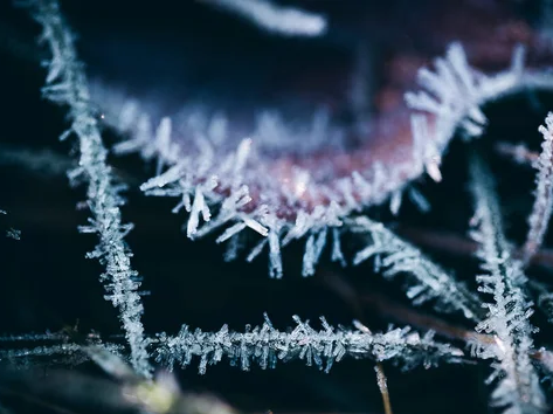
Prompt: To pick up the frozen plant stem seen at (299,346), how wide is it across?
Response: 0.3 centimeters.

